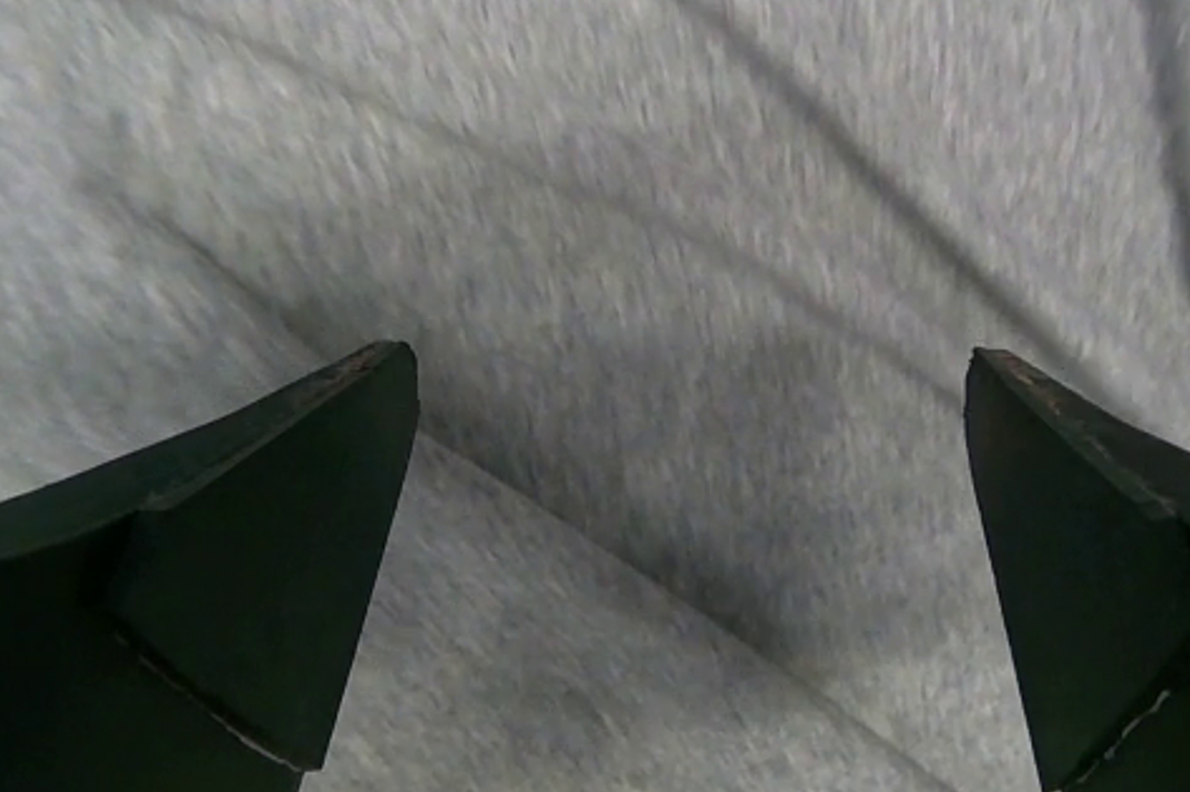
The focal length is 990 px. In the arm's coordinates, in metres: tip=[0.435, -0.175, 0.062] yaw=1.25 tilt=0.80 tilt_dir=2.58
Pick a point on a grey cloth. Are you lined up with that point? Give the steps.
Grey cloth: at (766, 23)
Going straight down, the gripper lands at: (637, 315)
Offset right in the image ≈ 0.025 m
Offset up in the image ≈ 0.058 m
Image right, in the arm's axes = (cos(yaw), sin(yaw)) = (cos(1.25), sin(1.25)) = (0.315, 0.949)
Image up, in the arm's axes = (-sin(yaw), cos(yaw)) = (-0.949, 0.315)
Move = offset right * image right + offset up * image up = 0.025 * (0.315, 0.949) + 0.058 * (-0.949, 0.315) = (-0.047, 0.042) m
Target = tip + move = (0.435, -0.175) + (-0.047, 0.042) = (0.388, -0.133) m
Distance to move = sqrt((-0.047)^2 + 0.042^2) = 0.063 m
Lined up (within 0.02 m)? 0.063 >= 0.02, so no
